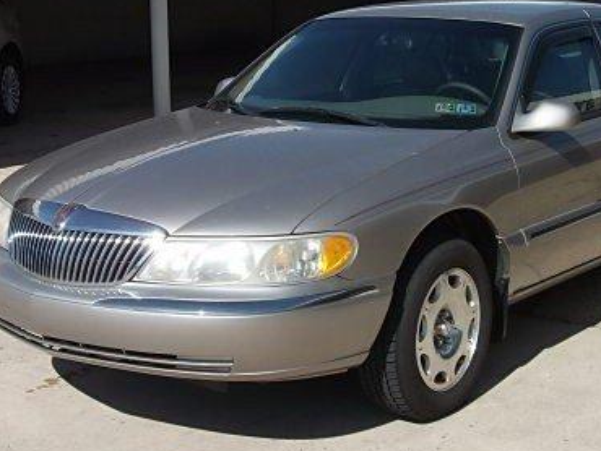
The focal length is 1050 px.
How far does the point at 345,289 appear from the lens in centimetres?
362

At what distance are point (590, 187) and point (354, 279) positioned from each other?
1.72 metres

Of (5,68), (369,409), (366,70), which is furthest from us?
(5,68)

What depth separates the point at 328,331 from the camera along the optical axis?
3606 mm

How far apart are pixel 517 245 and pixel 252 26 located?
20.6 m

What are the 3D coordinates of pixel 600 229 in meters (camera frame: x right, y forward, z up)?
(1.43, 4.95, -0.02)

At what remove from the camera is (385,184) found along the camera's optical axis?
387 cm

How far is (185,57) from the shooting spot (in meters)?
21.4

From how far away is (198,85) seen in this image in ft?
54.3

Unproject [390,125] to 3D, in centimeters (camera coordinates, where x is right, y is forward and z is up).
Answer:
(39, 454, 43)

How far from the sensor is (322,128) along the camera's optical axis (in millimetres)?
4507

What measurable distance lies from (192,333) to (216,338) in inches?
3.3

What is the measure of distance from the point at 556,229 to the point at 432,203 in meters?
0.95

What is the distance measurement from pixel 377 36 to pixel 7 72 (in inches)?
310

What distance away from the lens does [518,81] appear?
4.63 meters

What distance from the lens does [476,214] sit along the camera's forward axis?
13.9 ft

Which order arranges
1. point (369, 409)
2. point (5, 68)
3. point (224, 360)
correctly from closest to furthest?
point (224, 360) < point (369, 409) < point (5, 68)

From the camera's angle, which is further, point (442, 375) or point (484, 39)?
point (484, 39)

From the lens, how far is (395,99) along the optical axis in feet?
15.6

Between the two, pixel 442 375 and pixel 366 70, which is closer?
pixel 442 375

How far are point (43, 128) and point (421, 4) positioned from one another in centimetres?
738

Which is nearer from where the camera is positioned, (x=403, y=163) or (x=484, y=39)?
(x=403, y=163)

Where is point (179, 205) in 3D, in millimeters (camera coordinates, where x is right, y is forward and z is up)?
(-434, 3785, 74)
